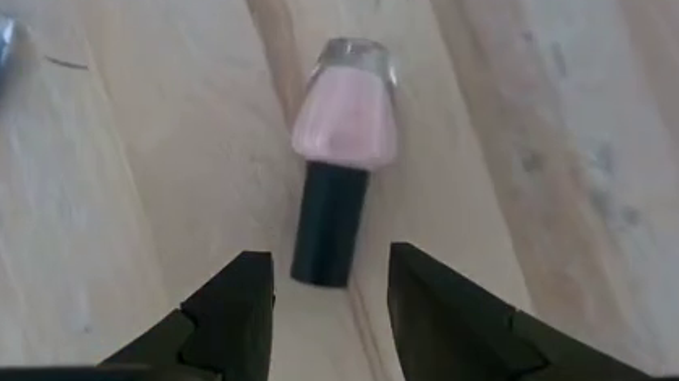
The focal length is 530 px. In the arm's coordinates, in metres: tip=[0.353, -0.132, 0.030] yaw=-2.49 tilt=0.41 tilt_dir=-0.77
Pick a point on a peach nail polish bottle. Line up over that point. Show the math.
Peach nail polish bottle: pixel (336, 162)
Spot straight below the gripper: (326, 248)
Gap right in the picture: about 0.003 m
Gap up in the picture: about 0.022 m
Picture right, in the arm's axes = (cos(yaw), sin(yaw)) = (cos(-2.49), sin(-2.49)) = (-0.795, -0.606)
Picture up, in the arm's axes = (-sin(yaw), cos(yaw)) = (0.606, -0.795)
Move = gap right * picture right + gap up * picture up = 0.003 * (-0.795, -0.606) + 0.022 * (0.606, -0.795) = (0.011, -0.019) m
Goal = tip + move = (0.353, -0.132) + (0.011, -0.019) = (0.364, -0.151) m
Length of the move = sqrt(0.011^2 + (-0.019)^2) = 0.022 m
Lined up before the move (within 0.02 m)? 0.022 >= 0.02, so no
